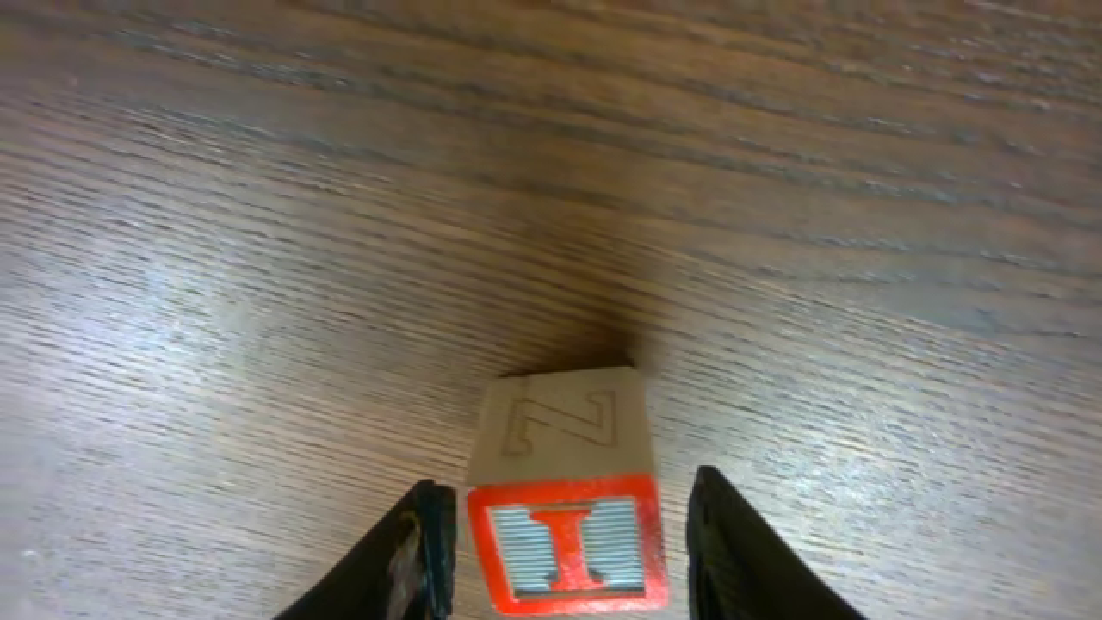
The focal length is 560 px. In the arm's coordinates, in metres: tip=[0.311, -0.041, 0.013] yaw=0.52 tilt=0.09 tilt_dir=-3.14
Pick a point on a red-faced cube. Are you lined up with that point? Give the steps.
Red-faced cube: at (563, 491)
Spot straight below the gripper: (546, 508)
Error right in the image ≈ 0.004 m
Error up in the image ≈ 0.011 m
Image right, in the arm's axes = (cos(yaw), sin(yaw)) = (cos(0.52), sin(0.52)) = (0.868, 0.497)
Image up, in the arm's axes = (-sin(yaw), cos(yaw)) = (-0.497, 0.868)
Move = error right · image right + error up · image up = 0.004 · (0.868, 0.497) + 0.011 · (-0.497, 0.868) = (-0.002, 0.012) m
New position = tip + move = (0.311, -0.041) + (-0.002, 0.012) = (0.309, -0.029) m
Distance to move = √((-0.002)² + 0.012²) = 0.012 m
Lined up (within 0.02 m)? 0.012 < 0.02, so yes
